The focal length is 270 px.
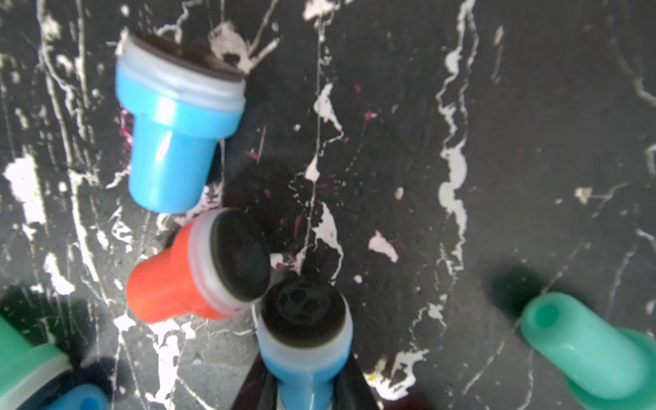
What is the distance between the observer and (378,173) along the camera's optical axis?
8.2cm

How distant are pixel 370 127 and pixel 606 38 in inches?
2.51

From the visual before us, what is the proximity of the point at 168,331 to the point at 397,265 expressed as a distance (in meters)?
0.081

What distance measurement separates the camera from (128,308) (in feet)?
0.293

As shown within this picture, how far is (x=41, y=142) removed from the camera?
7.4 centimetres

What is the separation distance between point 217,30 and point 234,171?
0.116 ft

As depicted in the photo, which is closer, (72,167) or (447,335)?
(72,167)

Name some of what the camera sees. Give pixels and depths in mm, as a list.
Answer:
- red stamp (197, 268): 59 mm
- uncapped blue stamp (303, 332): 69 mm

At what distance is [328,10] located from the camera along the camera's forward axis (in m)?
0.070

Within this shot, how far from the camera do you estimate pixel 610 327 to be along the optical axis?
0.277 feet

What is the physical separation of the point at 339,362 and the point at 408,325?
3.4 centimetres

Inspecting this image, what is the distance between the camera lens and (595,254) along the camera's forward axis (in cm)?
9.3

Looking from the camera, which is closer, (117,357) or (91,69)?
(91,69)

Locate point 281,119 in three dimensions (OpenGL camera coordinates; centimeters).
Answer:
(-1.3, 2.3, -7.6)

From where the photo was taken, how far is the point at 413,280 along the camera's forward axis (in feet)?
0.303

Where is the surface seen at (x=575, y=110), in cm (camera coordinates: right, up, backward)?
(6.8, 2.5, -8.1)

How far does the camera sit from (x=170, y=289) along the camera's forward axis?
2.63 inches

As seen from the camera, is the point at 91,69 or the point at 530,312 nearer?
the point at 91,69
